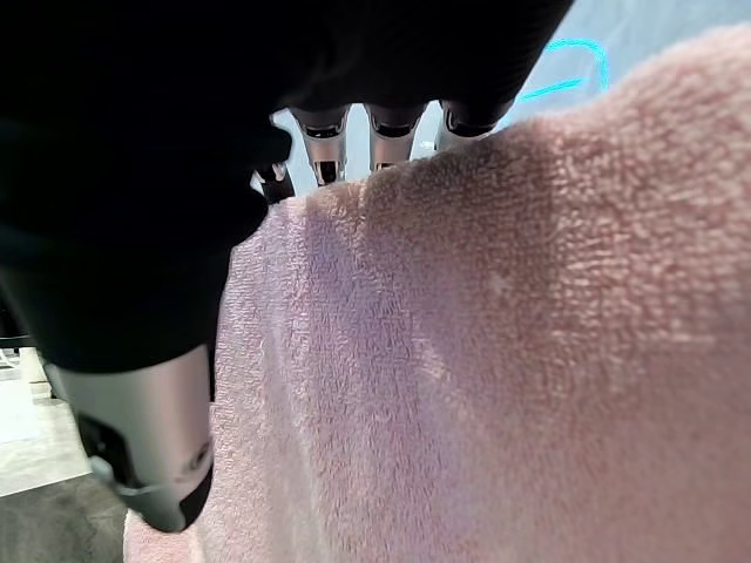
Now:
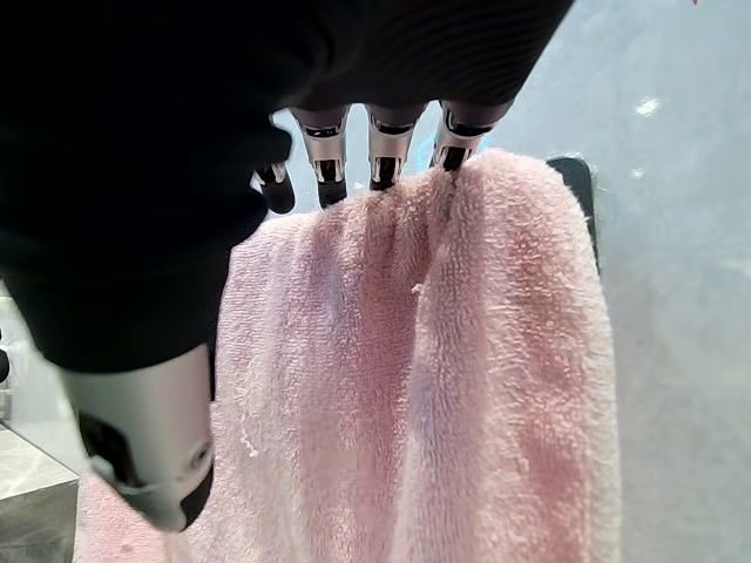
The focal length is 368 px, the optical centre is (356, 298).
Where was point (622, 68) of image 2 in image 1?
out of view
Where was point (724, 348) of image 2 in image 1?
out of view
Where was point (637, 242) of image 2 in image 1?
out of view
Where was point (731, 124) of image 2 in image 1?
out of view
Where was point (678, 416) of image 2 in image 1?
out of view
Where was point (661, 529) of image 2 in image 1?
out of view
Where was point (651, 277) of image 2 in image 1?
out of view
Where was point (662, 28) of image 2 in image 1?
out of view
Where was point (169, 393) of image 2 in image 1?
on the gripper
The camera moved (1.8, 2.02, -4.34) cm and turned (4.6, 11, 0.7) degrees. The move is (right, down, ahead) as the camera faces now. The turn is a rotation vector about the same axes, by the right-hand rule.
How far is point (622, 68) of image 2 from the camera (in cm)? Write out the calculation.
Match in image 1: out of view, so can't triangulate
Estimated depth: about 17.6 cm
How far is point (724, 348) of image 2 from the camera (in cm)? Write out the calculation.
Match in image 1: out of view, so can't triangulate
Estimated depth: about 14.6 cm
